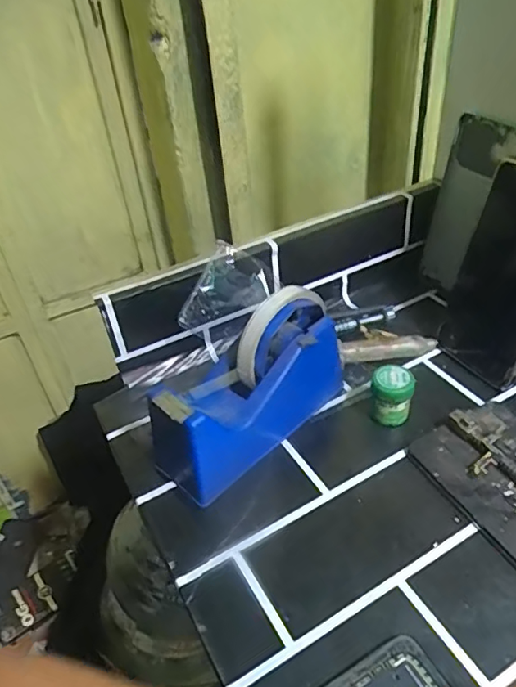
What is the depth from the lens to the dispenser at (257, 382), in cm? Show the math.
Edge pixels: (157, 467), (333, 321)
True span parallel to the image plane ≈ 16.8 cm
Span in the image = √((333 − 157)² + (467 − 321)²) = 229 px
Focal length ≈ 540 px
Distance from the camera = focal length × true span ÷ span in the image = 540 × 16.8 ÷ 229 = 39.6 cm
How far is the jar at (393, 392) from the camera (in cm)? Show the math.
Edge pixels: (393, 364), (393, 427)
True span parallel to the image plane ≈ 4.8 cm
Span in the image = 427 − 364 = 63 px
Distance from the camera = focal length × true span ÷ span in the image = 540 × 4.8 ÷ 63 = 41.1 cm
